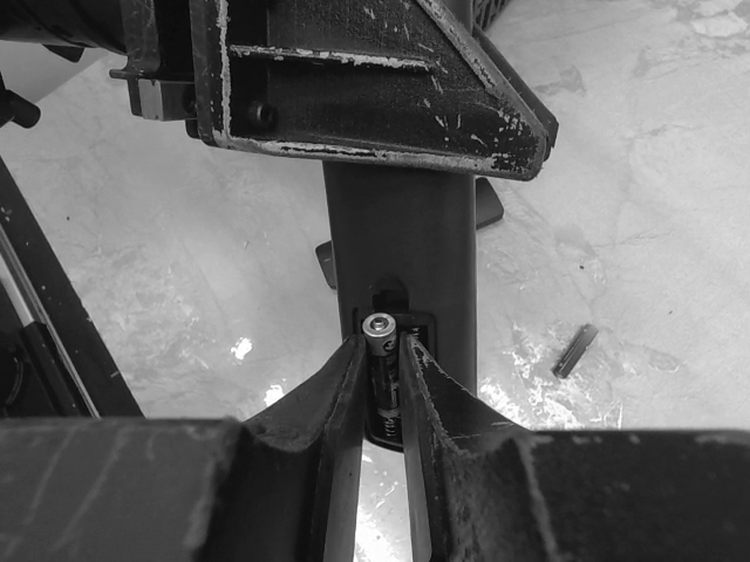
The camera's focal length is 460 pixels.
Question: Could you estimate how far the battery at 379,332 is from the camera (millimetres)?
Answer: 137 millimetres.

